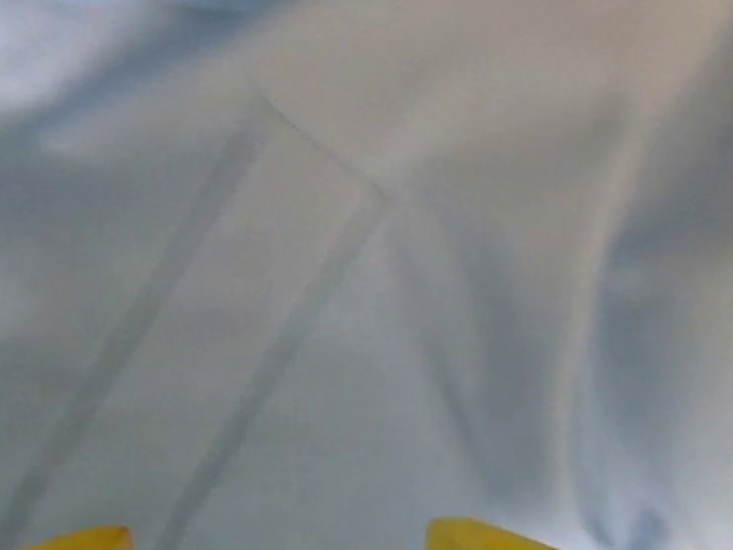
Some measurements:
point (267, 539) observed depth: 0.174 m.
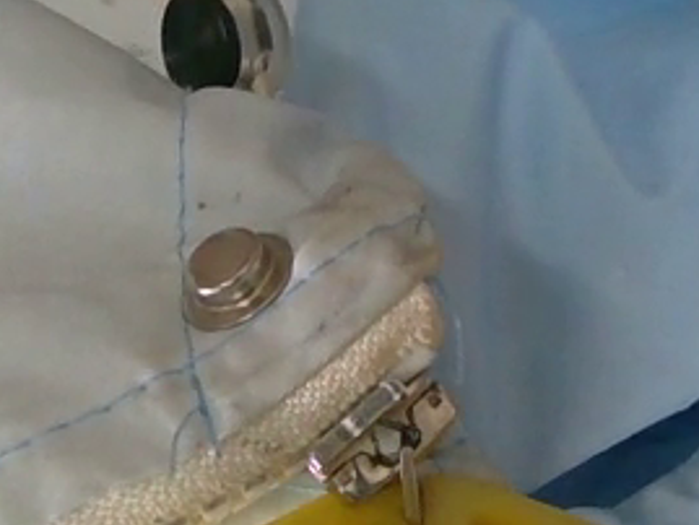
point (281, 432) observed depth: 0.089 m.
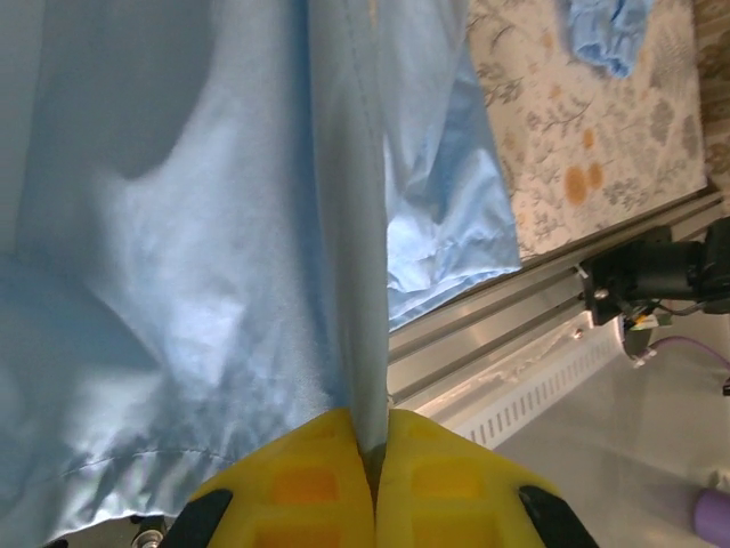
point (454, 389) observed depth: 0.341 m.
